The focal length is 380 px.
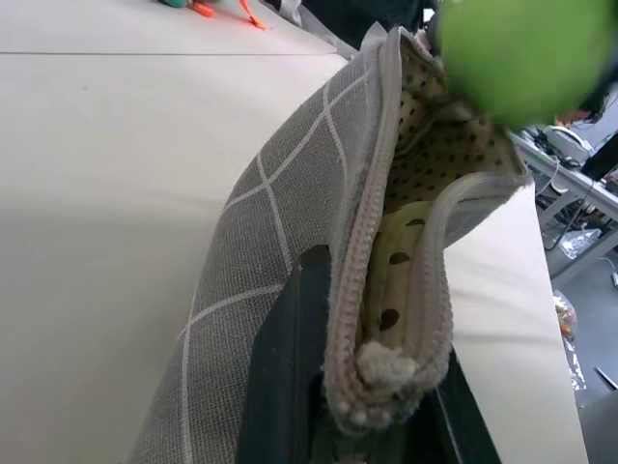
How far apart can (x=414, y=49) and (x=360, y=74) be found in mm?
25

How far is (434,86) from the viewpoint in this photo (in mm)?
129

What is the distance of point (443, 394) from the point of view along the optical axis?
0.197ft

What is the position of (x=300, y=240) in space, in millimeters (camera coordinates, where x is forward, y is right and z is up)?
(102, -2, -2)

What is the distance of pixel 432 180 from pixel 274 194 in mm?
57

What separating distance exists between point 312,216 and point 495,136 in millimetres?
69

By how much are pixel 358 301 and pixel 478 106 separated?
9.4 centimetres

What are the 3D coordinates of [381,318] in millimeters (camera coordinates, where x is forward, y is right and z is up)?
(64, 13, -14)

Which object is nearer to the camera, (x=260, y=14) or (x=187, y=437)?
(x=187, y=437)

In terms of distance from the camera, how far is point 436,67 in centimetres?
12.6

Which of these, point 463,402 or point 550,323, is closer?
point 463,402

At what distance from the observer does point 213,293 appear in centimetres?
10.6

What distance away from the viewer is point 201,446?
3.09 inches

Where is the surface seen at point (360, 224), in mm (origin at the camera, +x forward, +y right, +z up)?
(69, 10, 2)

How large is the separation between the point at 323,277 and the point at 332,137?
0.175 ft

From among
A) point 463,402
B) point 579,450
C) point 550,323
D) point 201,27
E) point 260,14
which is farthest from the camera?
point 260,14

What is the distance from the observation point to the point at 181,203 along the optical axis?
0.21m

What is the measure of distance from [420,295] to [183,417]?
6.0 centimetres

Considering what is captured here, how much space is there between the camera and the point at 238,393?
0.270 ft

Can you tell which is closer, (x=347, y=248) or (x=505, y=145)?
(x=347, y=248)

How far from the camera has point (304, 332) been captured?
0.06m

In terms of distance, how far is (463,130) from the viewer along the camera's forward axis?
0.427 ft

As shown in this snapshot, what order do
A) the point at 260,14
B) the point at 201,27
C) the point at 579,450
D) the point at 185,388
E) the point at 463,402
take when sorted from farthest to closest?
the point at 260,14 > the point at 201,27 > the point at 579,450 > the point at 185,388 > the point at 463,402
